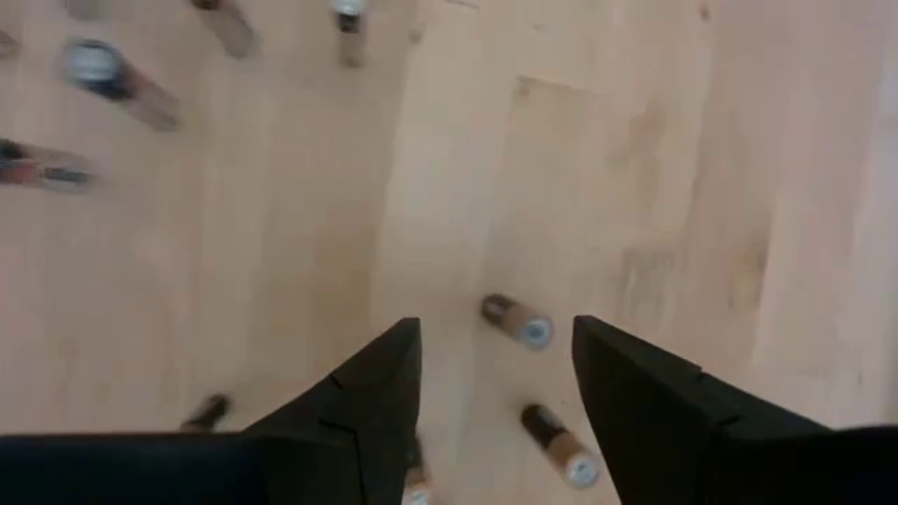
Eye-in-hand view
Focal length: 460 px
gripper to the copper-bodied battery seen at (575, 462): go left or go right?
In the photo, the copper-bodied battery seen at (575, 462) is found to the right of the gripper.

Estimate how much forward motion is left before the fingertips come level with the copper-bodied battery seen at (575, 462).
The forward distance from the fingertips along the tool axis to the copper-bodied battery seen at (575, 462) is 1.9 cm.

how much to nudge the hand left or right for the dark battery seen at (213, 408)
The left/right gap between the gripper fingers and the dark battery seen at (213, 408) measures 10.1 cm left.

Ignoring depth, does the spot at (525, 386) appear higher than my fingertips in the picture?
No.

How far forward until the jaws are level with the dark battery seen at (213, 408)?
Looking down the gripper's axis, the fingertips are behind the dark battery seen at (213, 408) by 4.3 cm.

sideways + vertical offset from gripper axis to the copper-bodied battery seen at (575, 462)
In the gripper's frame, pointing the fingers straight at the copper-bodied battery seen at (575, 462) calls for a shift of 2.9 cm right and 5.9 cm down.

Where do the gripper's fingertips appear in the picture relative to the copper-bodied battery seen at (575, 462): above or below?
The gripper's fingertips appear above the copper-bodied battery seen at (575, 462) in the picture.

